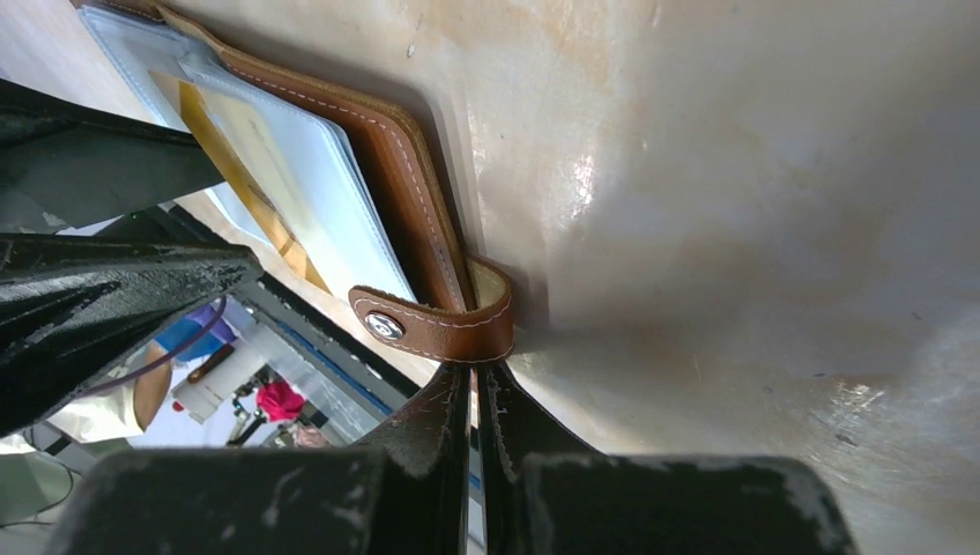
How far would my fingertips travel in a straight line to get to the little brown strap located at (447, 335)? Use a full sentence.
Measured from the fingertips, the little brown strap located at (447, 335) is 3.9 cm away.
